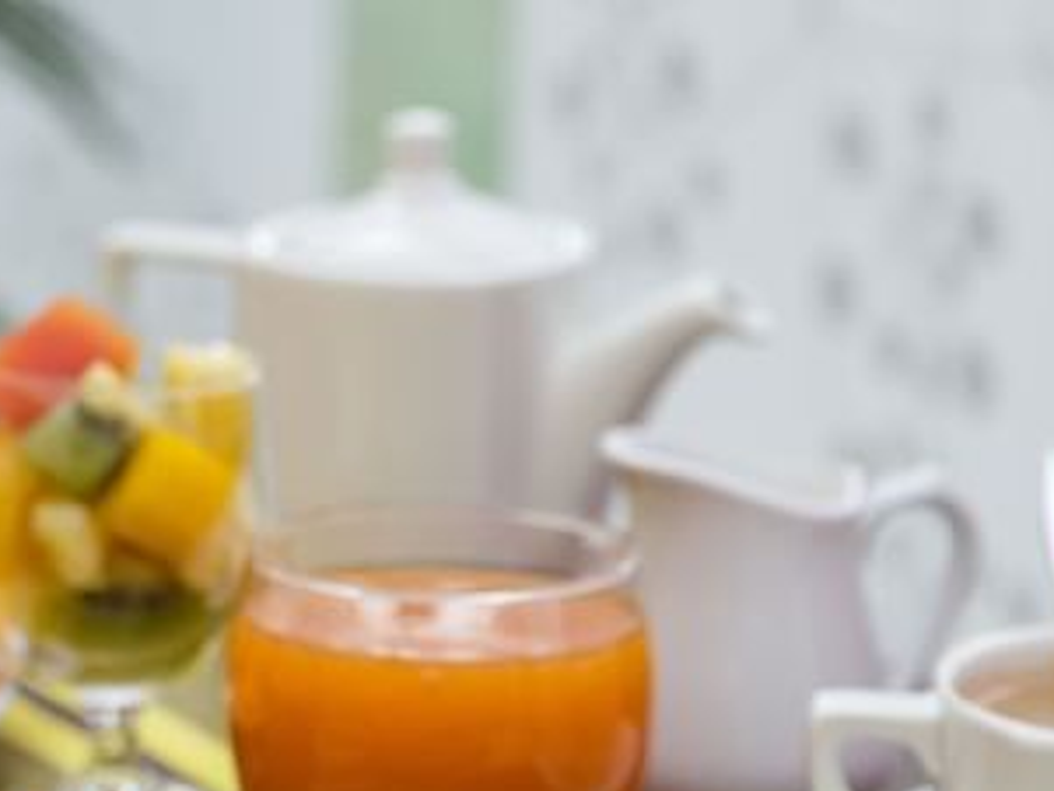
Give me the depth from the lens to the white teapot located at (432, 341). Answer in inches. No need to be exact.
61 in
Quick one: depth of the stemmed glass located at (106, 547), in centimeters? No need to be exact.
142 cm
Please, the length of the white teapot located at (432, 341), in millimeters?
193 mm
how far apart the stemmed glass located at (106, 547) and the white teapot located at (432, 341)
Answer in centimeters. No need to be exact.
17 cm
